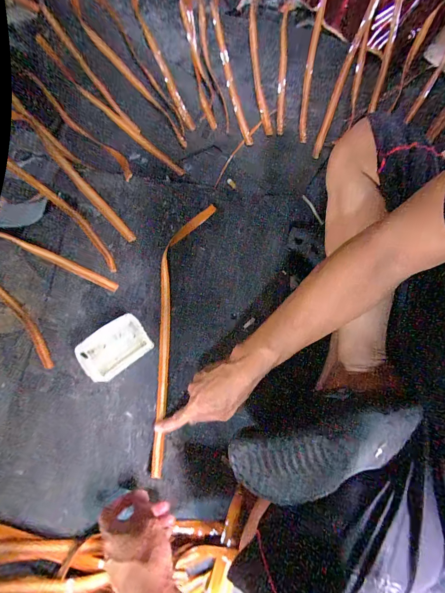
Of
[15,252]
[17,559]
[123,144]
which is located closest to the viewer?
[17,559]

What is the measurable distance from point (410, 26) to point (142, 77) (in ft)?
2.058

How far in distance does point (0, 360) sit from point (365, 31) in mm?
1019

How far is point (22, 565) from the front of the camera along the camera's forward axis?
1.233 feet

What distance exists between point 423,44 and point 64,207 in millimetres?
843

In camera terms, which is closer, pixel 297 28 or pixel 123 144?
pixel 123 144

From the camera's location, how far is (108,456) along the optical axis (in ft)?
1.434

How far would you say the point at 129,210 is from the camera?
21.12 inches

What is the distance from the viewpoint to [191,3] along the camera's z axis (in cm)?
71.3

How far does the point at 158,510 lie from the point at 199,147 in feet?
2.153

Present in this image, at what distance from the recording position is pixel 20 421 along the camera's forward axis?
1.466 feet

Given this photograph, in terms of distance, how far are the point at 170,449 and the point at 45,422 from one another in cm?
19.8

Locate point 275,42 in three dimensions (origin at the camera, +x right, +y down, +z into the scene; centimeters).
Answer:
(13.3, -64.2, 72.4)

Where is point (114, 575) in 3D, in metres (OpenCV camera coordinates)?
(-0.112, 0.291, 0.298)

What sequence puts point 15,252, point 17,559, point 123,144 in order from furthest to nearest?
point 123,144 → point 15,252 → point 17,559

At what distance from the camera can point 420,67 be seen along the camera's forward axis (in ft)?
2.148

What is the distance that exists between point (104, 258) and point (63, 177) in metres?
0.214

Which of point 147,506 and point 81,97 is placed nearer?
point 147,506

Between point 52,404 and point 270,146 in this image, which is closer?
point 52,404

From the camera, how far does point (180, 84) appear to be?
666mm

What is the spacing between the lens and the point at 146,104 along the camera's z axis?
0.650 metres

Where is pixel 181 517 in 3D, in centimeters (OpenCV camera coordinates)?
(-5.9, 32.0, 41.6)

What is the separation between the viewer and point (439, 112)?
2.039ft
